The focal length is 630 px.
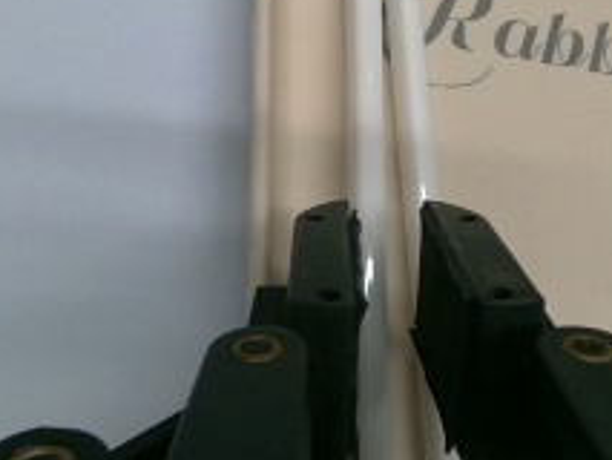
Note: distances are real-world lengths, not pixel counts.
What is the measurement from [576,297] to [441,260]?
0.053 meters

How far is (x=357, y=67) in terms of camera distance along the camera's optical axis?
0.442 ft

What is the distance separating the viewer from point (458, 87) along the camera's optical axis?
5.55 inches

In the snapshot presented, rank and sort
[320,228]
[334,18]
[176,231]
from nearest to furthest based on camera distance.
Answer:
[320,228]
[176,231]
[334,18]

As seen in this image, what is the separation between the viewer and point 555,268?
0.128m

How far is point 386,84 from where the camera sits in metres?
0.138

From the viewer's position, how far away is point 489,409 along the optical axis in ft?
0.256

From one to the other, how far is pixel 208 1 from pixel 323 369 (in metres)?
0.094

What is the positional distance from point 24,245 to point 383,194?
64 mm

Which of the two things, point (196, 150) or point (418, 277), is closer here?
point (418, 277)

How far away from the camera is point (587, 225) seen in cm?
13.4

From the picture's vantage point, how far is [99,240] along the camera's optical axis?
11.4 centimetres

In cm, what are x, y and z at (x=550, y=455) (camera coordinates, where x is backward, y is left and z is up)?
(-6.8, -2.8, -2.6)

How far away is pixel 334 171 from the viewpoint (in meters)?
0.126

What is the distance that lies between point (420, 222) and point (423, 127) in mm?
38

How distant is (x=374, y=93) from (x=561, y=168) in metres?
0.046

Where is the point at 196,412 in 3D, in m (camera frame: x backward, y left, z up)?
(-0.062, 0.011, -0.018)

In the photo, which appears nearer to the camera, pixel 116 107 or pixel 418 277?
pixel 418 277

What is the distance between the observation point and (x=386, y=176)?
126 mm

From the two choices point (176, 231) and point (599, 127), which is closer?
point (176, 231)

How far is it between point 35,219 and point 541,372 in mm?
88

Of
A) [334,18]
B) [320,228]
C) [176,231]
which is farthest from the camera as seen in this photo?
[334,18]

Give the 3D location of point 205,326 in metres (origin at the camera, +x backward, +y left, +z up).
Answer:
(-0.112, 0.018, -0.017)
